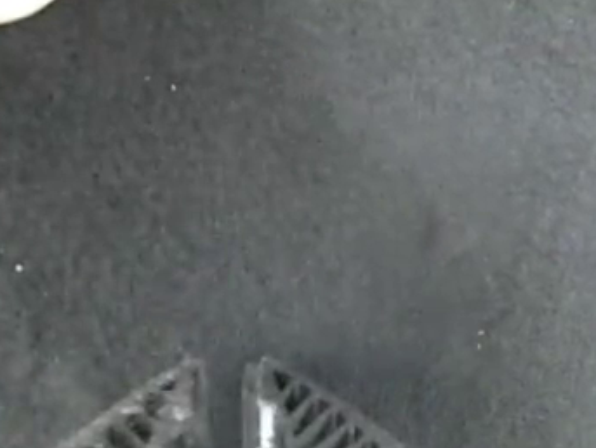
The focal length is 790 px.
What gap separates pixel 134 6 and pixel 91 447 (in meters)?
0.09

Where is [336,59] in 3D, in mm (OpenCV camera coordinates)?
(8, -36, 177)

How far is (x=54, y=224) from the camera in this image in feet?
0.48

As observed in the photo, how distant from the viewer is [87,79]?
6.10 inches

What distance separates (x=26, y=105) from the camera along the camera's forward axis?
0.15 m

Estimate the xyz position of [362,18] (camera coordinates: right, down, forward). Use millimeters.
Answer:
(14, -46, 182)

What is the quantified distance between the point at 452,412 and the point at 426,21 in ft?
0.29

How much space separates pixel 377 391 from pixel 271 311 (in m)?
0.03

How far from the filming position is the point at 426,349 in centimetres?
17.0

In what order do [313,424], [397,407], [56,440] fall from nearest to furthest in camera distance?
[313,424] → [56,440] → [397,407]

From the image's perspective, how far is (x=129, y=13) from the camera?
0.529 feet

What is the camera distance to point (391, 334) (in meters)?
0.17

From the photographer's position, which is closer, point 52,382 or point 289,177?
point 52,382

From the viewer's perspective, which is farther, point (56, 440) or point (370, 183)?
point (370, 183)

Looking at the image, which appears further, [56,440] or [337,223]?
[337,223]

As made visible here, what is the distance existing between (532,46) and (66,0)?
0.11 m

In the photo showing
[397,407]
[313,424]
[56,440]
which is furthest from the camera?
[397,407]

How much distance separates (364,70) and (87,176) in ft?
0.22

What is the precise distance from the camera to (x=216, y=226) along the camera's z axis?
15.8cm

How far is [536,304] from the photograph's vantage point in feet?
0.60

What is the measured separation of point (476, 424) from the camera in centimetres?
17.1

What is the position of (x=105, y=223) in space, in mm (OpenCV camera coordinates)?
(-37, 0, 150)

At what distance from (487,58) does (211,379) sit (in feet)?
0.34
